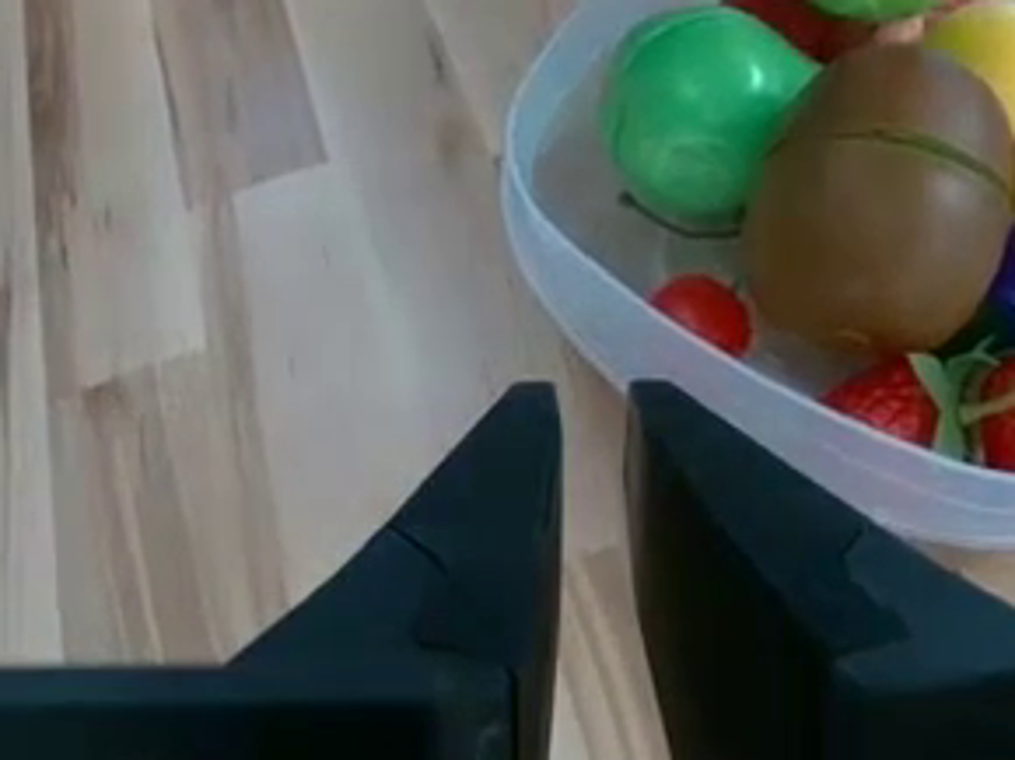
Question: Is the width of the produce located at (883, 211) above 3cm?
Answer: Yes

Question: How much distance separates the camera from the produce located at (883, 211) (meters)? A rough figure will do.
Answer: Looks like 0.22m.

